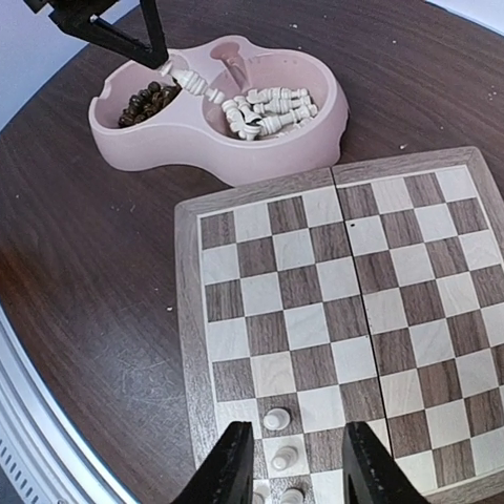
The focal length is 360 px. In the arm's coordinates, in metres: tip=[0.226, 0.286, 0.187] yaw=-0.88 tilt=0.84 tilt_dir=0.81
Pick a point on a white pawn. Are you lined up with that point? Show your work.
White pawn: at (276, 420)
Going straight down, the gripper lands at: (327, 415)
Gap right in the picture ≈ -0.035 m
Gap up in the picture ≈ -0.003 m
Picture right, in the arm's axes = (cos(yaw), sin(yaw)) = (cos(-0.88), sin(-0.88)) = (0.637, -0.771)
Picture up, in the arm's axes = (-sin(yaw), cos(yaw)) = (0.771, 0.637)
Move = gap right * picture right + gap up * picture up = -0.035 * (0.637, -0.771) + (-0.003) * (0.771, 0.637) = (-0.025, 0.025) m
Goal = tip + move = (0.226, 0.286) + (-0.025, 0.025) = (0.201, 0.311) m
Length of the move = sqrt((-0.025)^2 + 0.025^2) = 0.035 m
Lined up (within 0.02 m)? 0.035 >= 0.02, so no
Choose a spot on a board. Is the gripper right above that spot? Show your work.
Board: at (362, 291)
Going straight down, the gripper lands at: (327, 415)
Gap right in the picture ≈ 0.030 m
Gap up in the picture ≈ 0.088 m
Picture right, in the arm's axes = (cos(yaw), sin(yaw)) = (cos(-0.88), sin(-0.88)) = (0.637, -0.771)
Picture up, in the arm's axes = (-sin(yaw), cos(yaw)) = (0.771, 0.637)
Move = gap right * picture right + gap up * picture up = 0.030 * (0.637, -0.771) + 0.088 * (0.771, 0.637) = (0.087, 0.033) m
Goal = tip + move = (0.226, 0.286) + (0.087, 0.033) = (0.313, 0.319) m
Length of the move = sqrt(0.087^2 + 0.033^2) = 0.093 m
Lined up (within 0.02 m)? 0.093 >= 0.02, so no
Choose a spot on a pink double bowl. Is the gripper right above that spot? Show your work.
Pink double bowl: at (187, 133)
Going straight down, the gripper lands at: (327, 415)
Gap right in the picture ≈ -0.117 m
Gap up in the picture ≈ 0.242 m
Picture right, in the arm's axes = (cos(yaw), sin(yaw)) = (cos(-0.88), sin(-0.88)) = (0.637, -0.771)
Picture up, in the arm's axes = (-sin(yaw), cos(yaw)) = (0.771, 0.637)
Move = gap right * picture right + gap up * picture up = -0.117 * (0.637, -0.771) + 0.242 * (0.771, 0.637) = (0.112, 0.244) m
Goal = tip + move = (0.226, 0.286) + (0.112, 0.244) = (0.338, 0.530) m
Length of the move = sqrt(0.112^2 + 0.244^2) = 0.268 m
Lined up (within 0.02 m)? 0.268 >= 0.02, so no
